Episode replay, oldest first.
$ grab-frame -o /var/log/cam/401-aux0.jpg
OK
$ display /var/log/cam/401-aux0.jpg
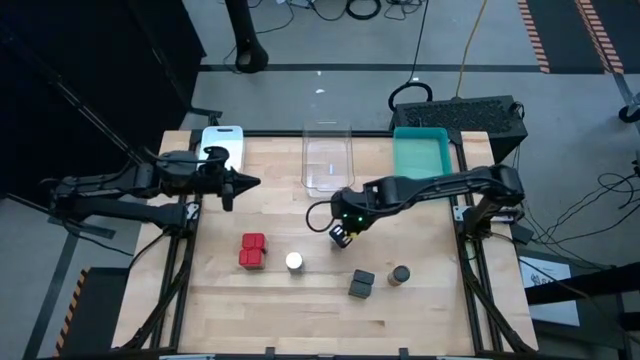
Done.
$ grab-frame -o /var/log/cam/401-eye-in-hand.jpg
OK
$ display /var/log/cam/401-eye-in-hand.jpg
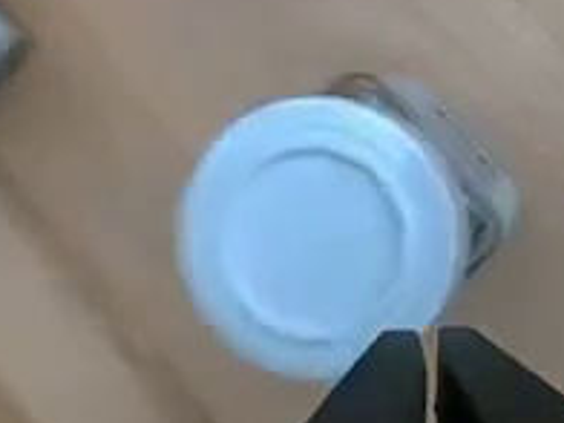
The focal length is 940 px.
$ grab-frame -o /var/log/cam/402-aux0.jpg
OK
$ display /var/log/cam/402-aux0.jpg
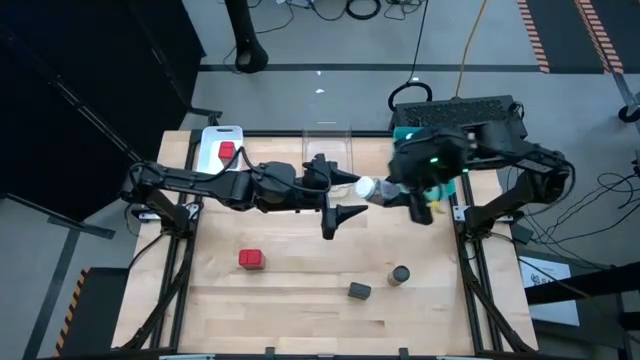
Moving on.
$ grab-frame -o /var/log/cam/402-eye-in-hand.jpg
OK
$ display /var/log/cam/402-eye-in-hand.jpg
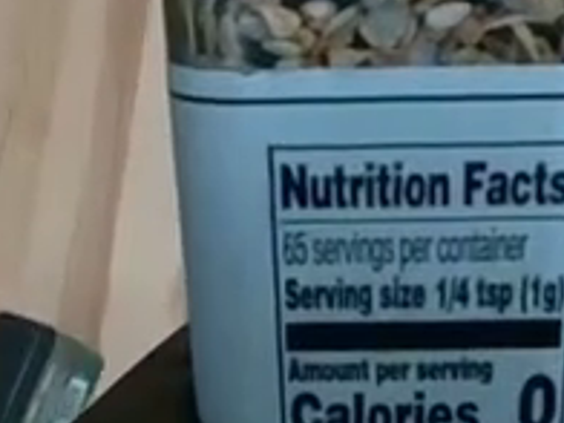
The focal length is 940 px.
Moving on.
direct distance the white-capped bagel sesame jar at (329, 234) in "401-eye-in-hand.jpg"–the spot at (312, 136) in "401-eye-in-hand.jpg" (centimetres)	1.6
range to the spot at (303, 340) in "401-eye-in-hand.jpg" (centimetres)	14.9
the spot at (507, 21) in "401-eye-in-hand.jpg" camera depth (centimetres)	23.5
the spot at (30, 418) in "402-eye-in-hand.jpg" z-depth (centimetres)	40.8
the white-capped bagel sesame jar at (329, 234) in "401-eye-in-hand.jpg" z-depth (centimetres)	14.8
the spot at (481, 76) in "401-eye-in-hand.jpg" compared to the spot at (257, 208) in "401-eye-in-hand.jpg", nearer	spot at (257, 208) in "401-eye-in-hand.jpg"
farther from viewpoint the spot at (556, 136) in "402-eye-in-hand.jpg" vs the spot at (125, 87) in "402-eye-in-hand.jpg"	spot at (125, 87) in "402-eye-in-hand.jpg"
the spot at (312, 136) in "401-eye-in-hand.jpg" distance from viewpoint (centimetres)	14.9
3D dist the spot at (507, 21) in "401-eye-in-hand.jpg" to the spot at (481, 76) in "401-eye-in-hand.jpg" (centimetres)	1.5
